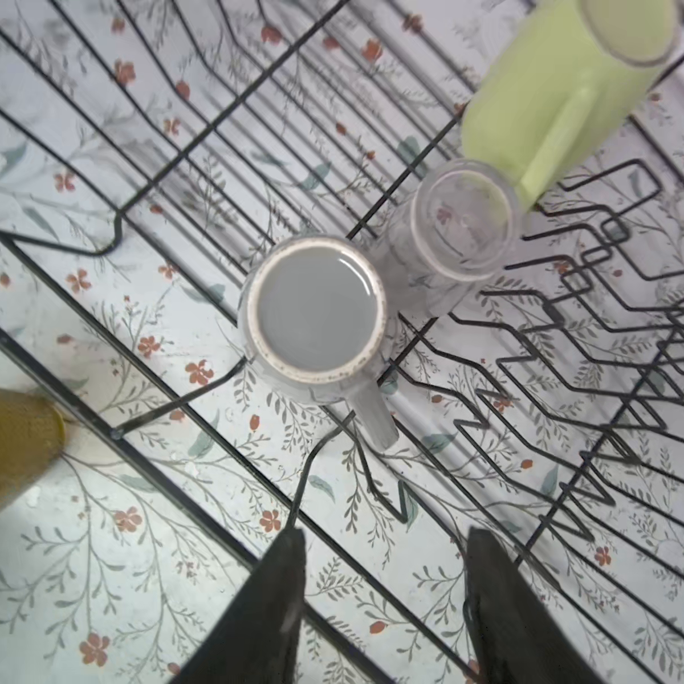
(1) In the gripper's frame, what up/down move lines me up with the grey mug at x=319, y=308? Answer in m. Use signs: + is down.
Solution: -0.029
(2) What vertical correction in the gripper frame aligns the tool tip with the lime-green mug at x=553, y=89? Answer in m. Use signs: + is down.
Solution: -0.105
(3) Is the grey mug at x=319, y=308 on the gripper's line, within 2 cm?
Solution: No.
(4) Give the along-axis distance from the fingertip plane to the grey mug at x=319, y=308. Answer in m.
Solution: 0.076
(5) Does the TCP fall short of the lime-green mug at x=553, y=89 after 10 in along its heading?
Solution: No.
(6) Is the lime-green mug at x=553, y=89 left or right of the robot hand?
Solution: right
